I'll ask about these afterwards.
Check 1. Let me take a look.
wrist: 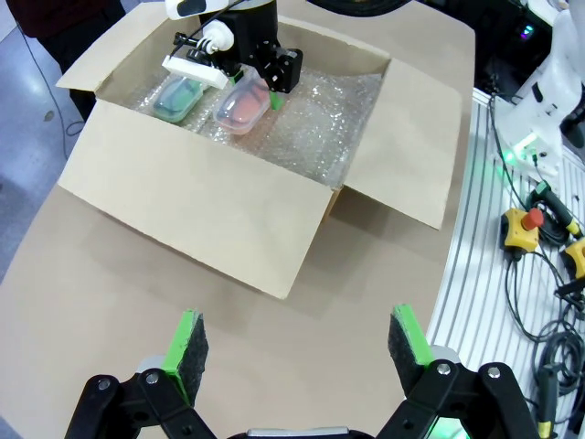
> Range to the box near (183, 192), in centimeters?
approx. 35.2 centimeters
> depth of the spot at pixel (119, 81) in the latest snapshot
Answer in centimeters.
approx. 42.1 centimeters
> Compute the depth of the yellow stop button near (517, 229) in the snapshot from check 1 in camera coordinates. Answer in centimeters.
approx. 57.6 centimeters
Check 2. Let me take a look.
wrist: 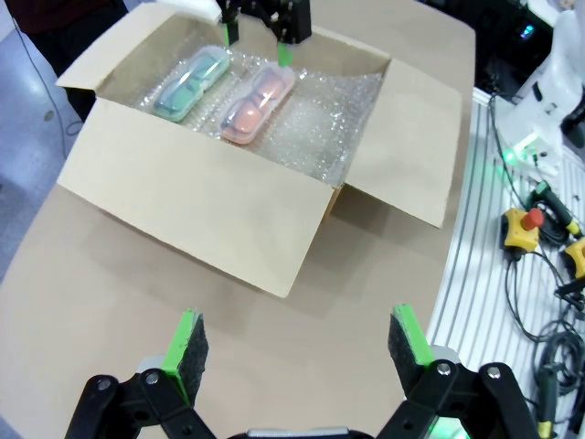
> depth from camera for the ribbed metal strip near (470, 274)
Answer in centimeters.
approx. 59.4 centimeters
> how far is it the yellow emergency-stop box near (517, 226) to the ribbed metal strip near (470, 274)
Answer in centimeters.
approx. 14.8 centimeters
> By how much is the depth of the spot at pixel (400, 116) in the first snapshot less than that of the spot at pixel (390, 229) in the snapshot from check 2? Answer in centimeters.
6.0 centimeters
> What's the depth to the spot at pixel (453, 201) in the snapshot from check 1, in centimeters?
approx. 47.8 centimeters
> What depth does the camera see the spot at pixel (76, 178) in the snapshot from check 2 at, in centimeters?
approx. 35.7 centimeters
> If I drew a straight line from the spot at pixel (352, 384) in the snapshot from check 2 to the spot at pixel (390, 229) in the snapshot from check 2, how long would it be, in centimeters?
approx. 21.5 centimeters
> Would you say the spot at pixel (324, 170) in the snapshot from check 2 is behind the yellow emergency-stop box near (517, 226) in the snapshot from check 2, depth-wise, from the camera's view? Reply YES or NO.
NO
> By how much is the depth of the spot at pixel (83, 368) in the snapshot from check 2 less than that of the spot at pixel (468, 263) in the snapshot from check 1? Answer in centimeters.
26.1 centimeters
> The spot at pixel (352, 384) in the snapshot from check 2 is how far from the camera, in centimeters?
approx. 37.1 centimeters
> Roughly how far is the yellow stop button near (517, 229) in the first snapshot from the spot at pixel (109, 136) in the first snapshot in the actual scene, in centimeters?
approx. 73.9 centimeters
